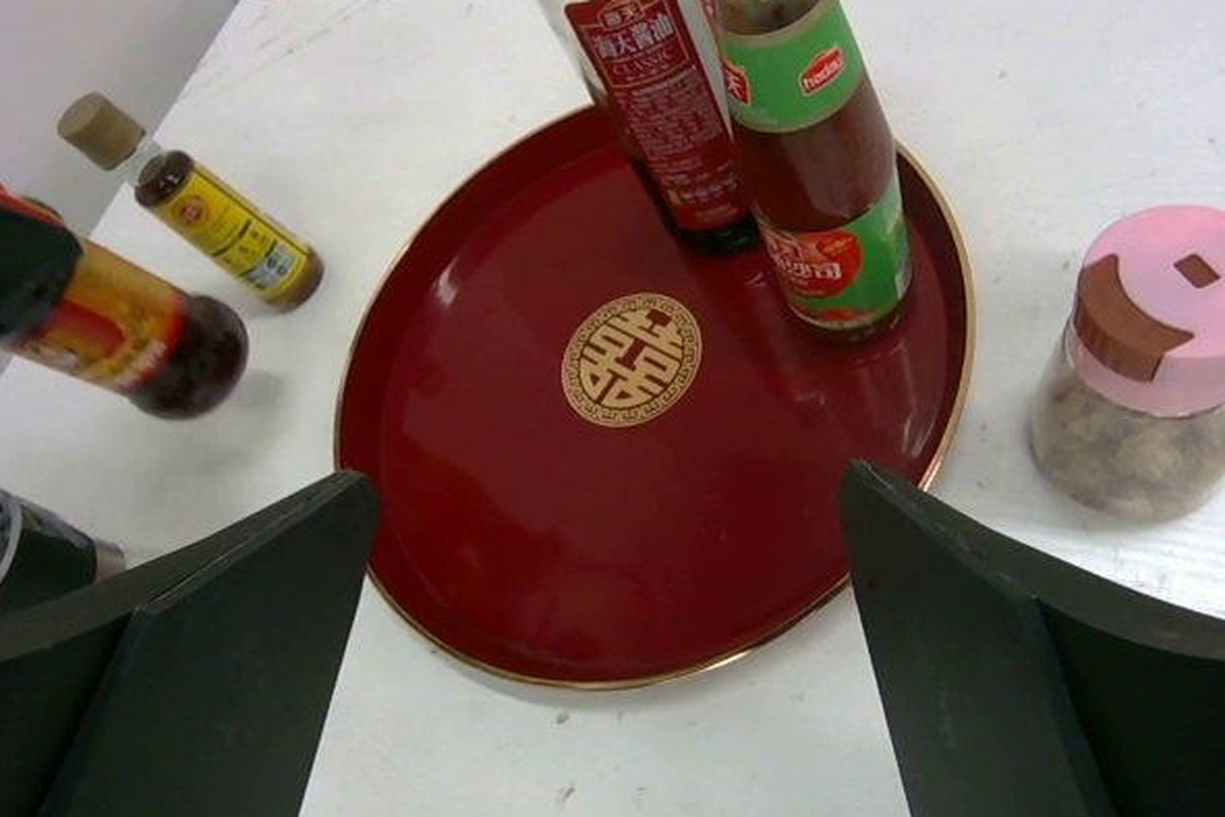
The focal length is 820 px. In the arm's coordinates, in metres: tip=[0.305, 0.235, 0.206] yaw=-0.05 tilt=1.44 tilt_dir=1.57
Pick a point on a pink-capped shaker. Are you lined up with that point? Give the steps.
Pink-capped shaker: at (1167, 361)
Where the gripper would land if lowered straight down: (815, 679)
Gap right in the image ≈ 0.116 m
Gap up in the image ≈ 0.045 m
Image right, in the arm's axes = (cos(yaw), sin(yaw)) = (cos(-0.05), sin(-0.05)) = (0.999, -0.050)
Image up, in the arm's axes = (-sin(yaw), cos(yaw)) = (0.050, 0.999)
Move = gap right × image right + gap up × image up = 0.116 × (0.999, -0.050) + 0.045 × (0.050, 0.999) = (0.118, 0.039) m
Goal = tip + move = (0.305, 0.235) + (0.118, 0.039) = (0.423, 0.274) m
Length of the move = √(0.118² + 0.039²) = 0.124 m
Lined up (within 0.02 m)? 0.124 ≥ 0.02, so no
